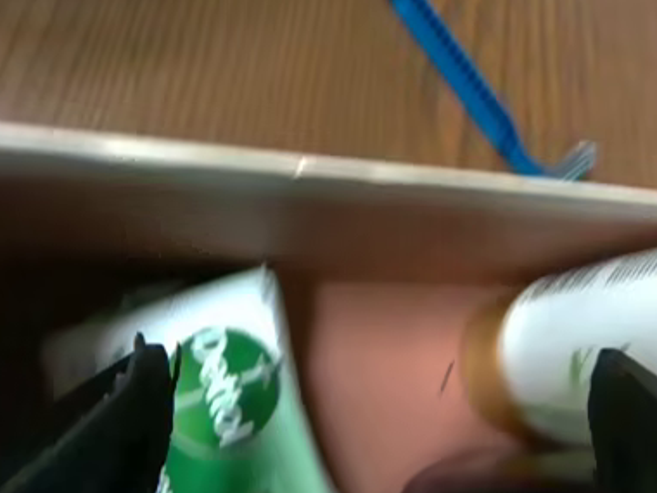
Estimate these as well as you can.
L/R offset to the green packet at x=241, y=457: left by 3.1 centimeters
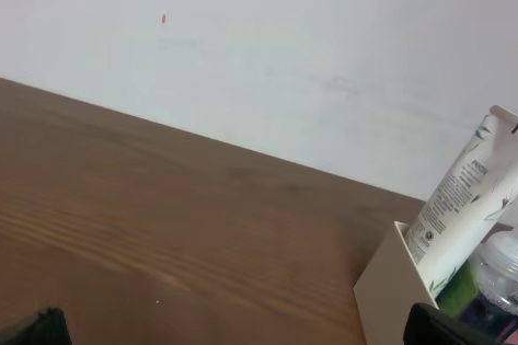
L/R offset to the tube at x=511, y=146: right by 19.9 centimeters
